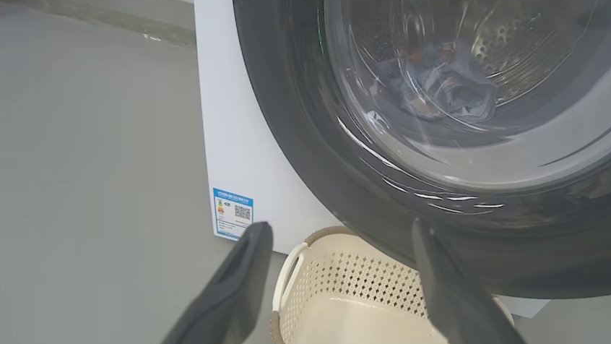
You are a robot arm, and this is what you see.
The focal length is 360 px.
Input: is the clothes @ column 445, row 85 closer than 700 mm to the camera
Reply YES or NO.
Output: YES
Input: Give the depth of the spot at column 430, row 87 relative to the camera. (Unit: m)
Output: 0.437 m
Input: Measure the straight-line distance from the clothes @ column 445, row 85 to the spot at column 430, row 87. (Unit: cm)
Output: 2.0 cm
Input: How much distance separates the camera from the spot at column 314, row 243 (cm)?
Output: 50.7 cm
